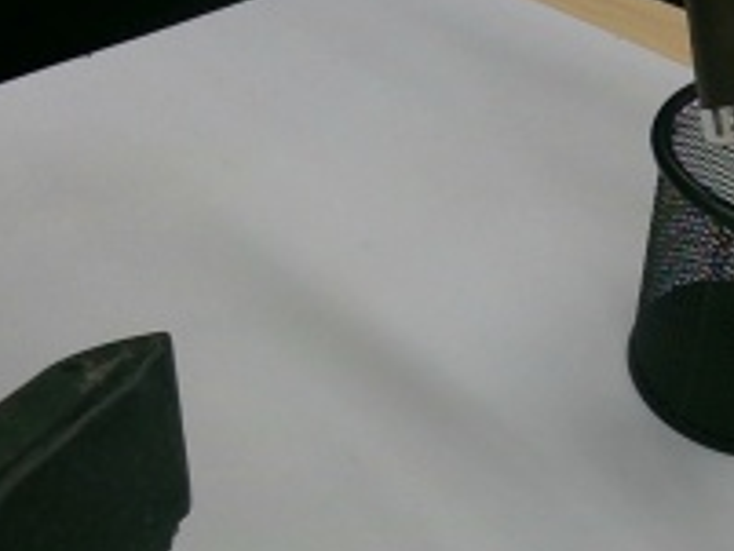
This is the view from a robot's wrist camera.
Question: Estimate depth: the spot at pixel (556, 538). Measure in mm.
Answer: 237 mm

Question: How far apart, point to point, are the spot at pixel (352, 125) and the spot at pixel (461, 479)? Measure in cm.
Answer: 22.1 cm

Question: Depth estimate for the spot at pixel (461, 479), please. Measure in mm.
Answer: 257 mm

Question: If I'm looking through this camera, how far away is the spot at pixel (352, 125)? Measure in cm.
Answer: 42.1 cm

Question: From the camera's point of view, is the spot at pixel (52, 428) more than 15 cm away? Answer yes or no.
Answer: No

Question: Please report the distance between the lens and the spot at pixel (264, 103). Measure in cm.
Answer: 44.4 cm

